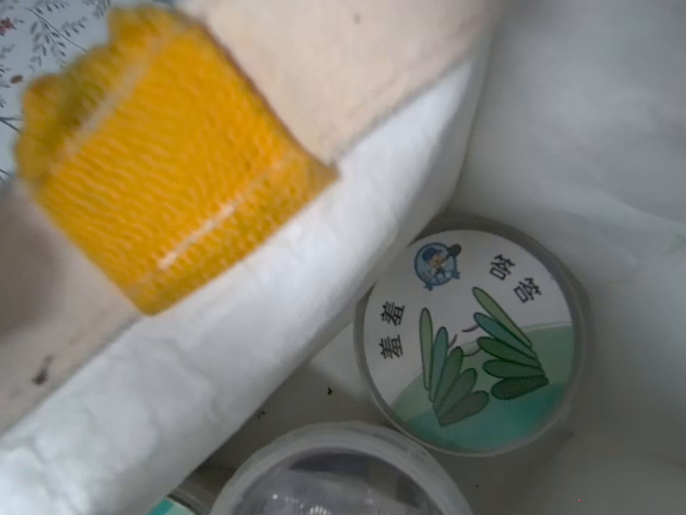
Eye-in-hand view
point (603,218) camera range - 15 cm
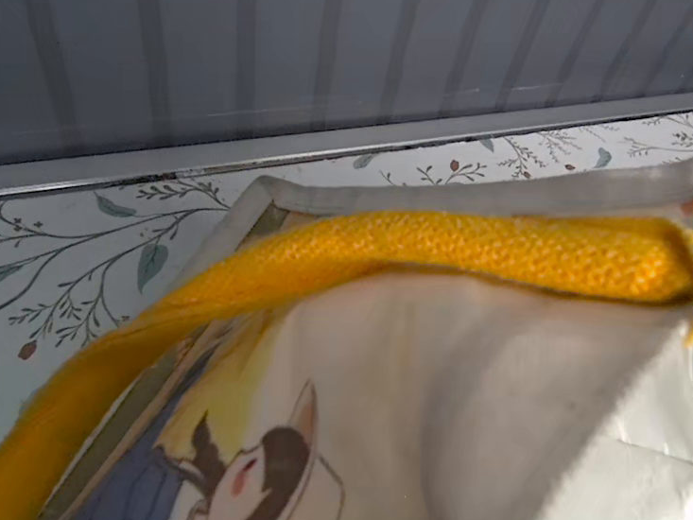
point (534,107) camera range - 57 cm
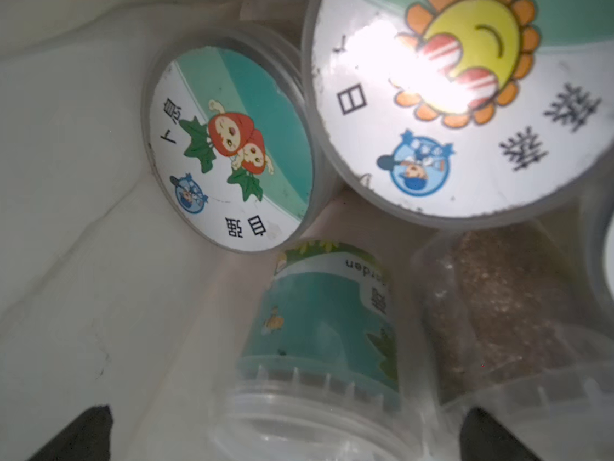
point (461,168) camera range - 10 cm
